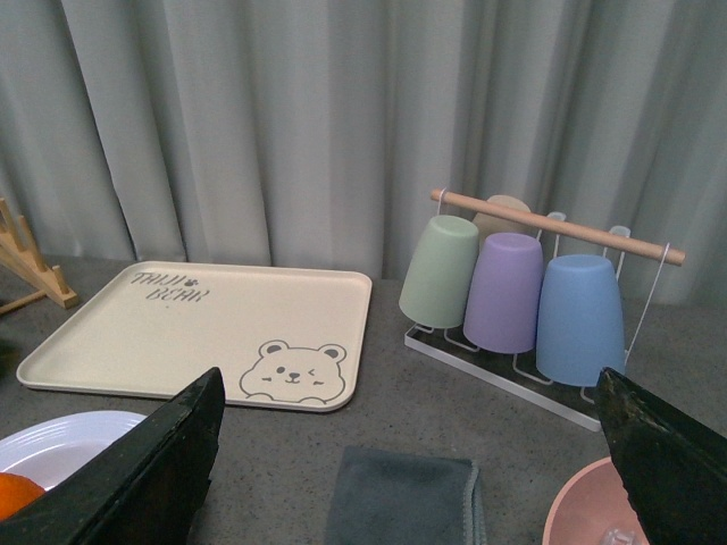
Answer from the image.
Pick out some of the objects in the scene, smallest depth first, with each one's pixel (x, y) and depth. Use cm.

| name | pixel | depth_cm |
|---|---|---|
| dark gray cloth | [381, 497] | 36.6 |
| blue cup | [581, 324] | 39.4 |
| white plate | [49, 452] | 39.6 |
| purple cup | [503, 298] | 43.2 |
| green cup | [434, 293] | 47.5 |
| cup drying rack | [518, 375] | 48.7 |
| beige cup | [486, 225] | 49.8 |
| cream rectangular tray | [287, 338] | 56.0 |
| gray curtain | [282, 133] | 60.5 |
| wooden dish rack | [19, 252] | 62.5 |

